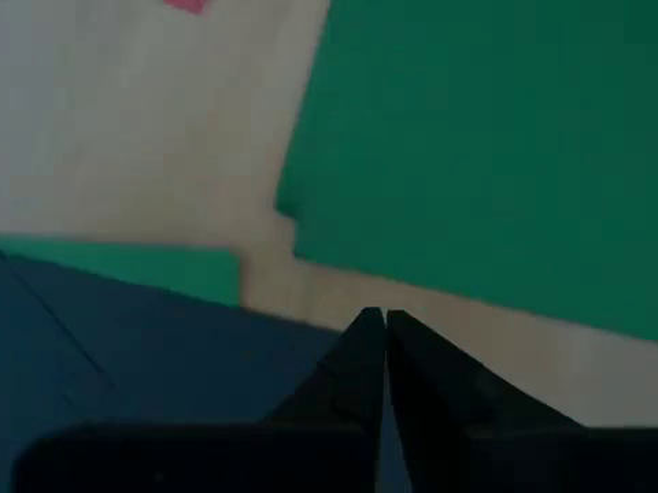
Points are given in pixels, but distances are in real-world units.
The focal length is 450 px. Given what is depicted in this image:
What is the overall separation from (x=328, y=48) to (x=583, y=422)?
0.494 feet

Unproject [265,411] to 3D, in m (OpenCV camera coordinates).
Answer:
(-0.022, 0.056, 0.151)

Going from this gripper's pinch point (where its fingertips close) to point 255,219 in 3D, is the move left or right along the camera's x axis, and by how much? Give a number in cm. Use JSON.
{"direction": "left", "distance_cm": 3.8}

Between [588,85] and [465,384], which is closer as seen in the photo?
[465,384]

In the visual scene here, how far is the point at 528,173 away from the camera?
141 mm

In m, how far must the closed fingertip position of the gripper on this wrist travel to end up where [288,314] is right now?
0.048

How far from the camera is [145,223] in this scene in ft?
0.491

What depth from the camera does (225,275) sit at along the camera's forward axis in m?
0.149

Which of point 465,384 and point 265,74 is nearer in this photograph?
point 465,384

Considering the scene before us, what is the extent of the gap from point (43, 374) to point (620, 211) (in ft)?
0.662

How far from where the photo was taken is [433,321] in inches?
5.77

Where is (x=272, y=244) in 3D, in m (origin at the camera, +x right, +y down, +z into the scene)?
(-0.019, -0.001, 0.148)

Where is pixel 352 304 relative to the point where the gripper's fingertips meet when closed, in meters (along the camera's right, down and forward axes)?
(-0.005, -0.001, 0.039)

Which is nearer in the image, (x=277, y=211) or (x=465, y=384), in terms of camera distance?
(x=465, y=384)

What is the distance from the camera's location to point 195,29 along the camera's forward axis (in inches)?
5.73

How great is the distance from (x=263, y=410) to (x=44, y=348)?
0.258 ft

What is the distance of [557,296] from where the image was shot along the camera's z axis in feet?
0.470

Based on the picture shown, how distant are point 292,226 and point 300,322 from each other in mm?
32

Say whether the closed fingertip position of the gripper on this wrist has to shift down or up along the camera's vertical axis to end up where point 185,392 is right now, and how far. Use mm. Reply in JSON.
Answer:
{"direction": "down", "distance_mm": 30}

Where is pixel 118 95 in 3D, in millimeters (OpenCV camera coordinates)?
(-69, -50, 148)

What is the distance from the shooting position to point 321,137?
0.144m

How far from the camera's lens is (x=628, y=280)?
142 millimetres

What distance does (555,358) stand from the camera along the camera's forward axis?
0.145 meters

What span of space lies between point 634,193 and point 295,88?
11.5 cm

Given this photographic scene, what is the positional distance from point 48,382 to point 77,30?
11.9cm
